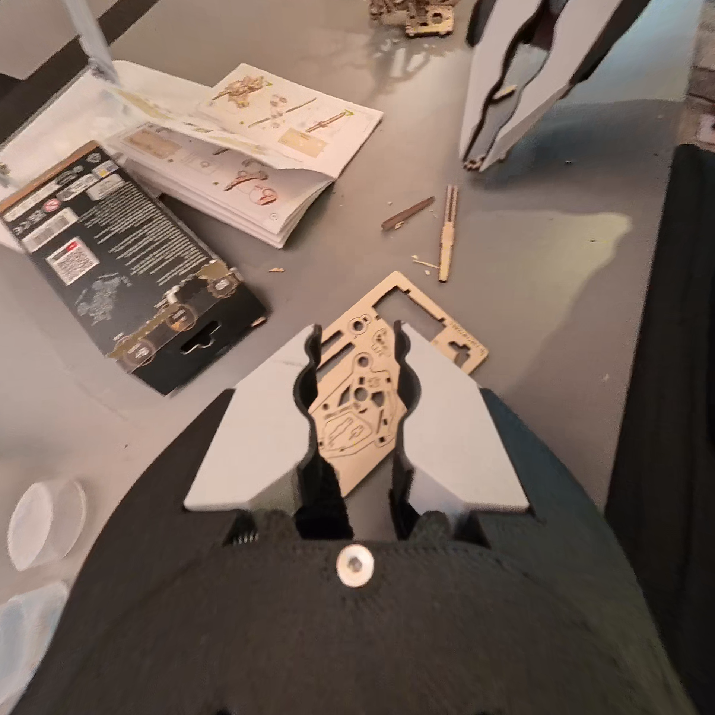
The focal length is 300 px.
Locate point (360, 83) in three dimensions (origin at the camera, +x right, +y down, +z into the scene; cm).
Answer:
(0.3, -27.5, 30.0)

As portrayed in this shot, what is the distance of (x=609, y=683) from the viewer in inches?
1.50

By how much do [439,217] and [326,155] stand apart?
0.117 meters

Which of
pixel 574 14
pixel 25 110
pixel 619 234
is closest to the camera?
pixel 574 14

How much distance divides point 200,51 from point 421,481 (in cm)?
47.5

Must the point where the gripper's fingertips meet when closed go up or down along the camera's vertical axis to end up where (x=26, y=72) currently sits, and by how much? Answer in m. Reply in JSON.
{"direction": "up", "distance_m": 0.288}

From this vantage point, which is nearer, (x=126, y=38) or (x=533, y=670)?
(x=533, y=670)

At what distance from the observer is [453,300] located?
224 mm

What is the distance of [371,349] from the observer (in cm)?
20.8

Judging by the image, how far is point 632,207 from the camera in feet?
0.804

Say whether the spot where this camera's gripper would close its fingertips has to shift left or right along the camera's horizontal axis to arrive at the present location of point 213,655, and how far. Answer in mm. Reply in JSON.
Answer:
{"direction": "left", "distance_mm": 19}

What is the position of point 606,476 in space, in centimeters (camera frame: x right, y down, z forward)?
(15.2, 7.3, 18.3)

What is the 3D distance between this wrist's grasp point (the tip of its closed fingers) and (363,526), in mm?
119

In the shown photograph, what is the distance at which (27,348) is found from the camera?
22.1 cm

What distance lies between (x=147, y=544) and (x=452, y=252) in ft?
0.802

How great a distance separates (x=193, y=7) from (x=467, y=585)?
0.572 m

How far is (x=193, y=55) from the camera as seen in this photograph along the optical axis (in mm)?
320

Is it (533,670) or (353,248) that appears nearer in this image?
(533,670)

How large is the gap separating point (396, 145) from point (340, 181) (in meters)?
0.065

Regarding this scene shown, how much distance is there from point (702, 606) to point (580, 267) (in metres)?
0.215

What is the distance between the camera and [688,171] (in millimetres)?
255

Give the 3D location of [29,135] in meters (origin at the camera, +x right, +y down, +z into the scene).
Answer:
(-0.308, -0.209, 0.282)

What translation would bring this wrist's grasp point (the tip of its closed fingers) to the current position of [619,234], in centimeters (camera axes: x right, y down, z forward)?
(20.8, -8.2, 8.6)

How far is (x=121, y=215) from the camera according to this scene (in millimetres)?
219

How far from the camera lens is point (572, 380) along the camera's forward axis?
203 mm

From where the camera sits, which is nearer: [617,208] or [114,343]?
[114,343]

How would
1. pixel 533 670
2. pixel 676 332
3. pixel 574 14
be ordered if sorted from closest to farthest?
1. pixel 533 670
2. pixel 574 14
3. pixel 676 332
